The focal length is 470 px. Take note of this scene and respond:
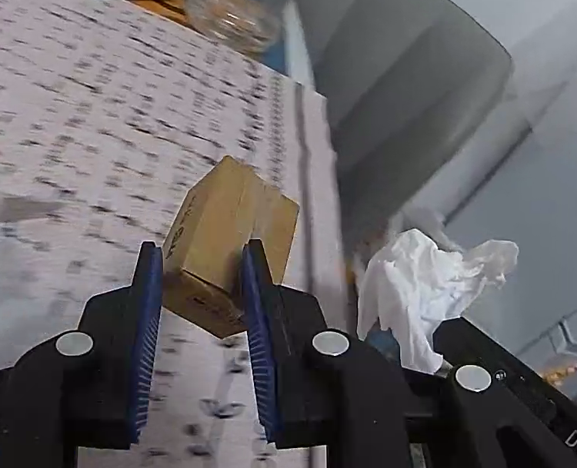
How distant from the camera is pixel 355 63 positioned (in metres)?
0.844

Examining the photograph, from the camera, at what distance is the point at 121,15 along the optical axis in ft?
1.382

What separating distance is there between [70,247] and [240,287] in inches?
5.90

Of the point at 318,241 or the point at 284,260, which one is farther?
the point at 318,241

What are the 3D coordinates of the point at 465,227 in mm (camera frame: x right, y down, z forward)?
(497, -2, 1272)

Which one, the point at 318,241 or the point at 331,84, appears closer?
the point at 318,241

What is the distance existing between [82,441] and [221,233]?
7.9cm

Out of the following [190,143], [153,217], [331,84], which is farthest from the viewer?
[331,84]

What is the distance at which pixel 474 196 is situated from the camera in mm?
1266

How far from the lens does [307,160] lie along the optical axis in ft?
1.418

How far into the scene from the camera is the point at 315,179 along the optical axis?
41.8cm

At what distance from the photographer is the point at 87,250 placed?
0.242 meters

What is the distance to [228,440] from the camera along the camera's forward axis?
0.730ft

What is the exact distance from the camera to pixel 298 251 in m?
0.344

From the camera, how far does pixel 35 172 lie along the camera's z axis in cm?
25.0

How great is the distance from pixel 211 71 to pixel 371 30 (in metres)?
0.494

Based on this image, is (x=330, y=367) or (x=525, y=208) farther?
(x=525, y=208)

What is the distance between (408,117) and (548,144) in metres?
0.556

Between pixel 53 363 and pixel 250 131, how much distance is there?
0.359 m

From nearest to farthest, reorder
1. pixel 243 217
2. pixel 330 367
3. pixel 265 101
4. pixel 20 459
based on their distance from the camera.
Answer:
pixel 20 459 < pixel 330 367 < pixel 243 217 < pixel 265 101

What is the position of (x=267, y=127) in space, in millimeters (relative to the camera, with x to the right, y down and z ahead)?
(-19, -99, 433)

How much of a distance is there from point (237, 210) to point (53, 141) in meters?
0.193

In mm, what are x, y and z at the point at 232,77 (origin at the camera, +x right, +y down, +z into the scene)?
(-55, -159, 460)
